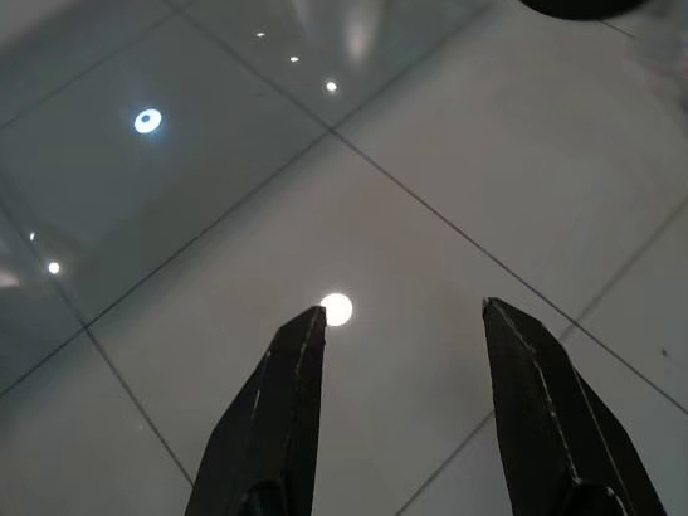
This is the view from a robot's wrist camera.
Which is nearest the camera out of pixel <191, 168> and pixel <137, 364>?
pixel <137, 364>
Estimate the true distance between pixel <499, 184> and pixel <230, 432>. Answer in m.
0.773 m
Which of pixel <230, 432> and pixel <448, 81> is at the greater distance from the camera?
pixel <448, 81>
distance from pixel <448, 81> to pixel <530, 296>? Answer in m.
0.417 m
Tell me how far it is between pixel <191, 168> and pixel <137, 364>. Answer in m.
0.350 m
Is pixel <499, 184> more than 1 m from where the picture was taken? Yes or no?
no
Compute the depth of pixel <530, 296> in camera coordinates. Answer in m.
0.707 m
